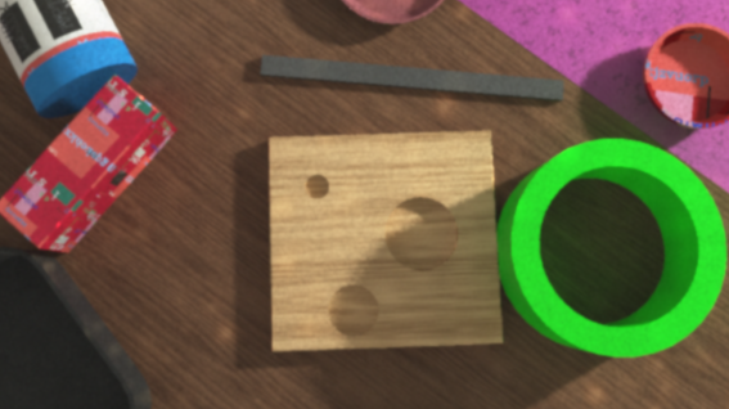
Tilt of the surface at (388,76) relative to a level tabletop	0°
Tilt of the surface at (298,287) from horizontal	0°
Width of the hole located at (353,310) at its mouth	1 in
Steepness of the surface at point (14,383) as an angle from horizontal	0°
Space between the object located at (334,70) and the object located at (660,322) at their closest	1 in
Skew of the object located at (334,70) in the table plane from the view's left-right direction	5°
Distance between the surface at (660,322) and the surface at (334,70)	8 in
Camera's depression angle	85°
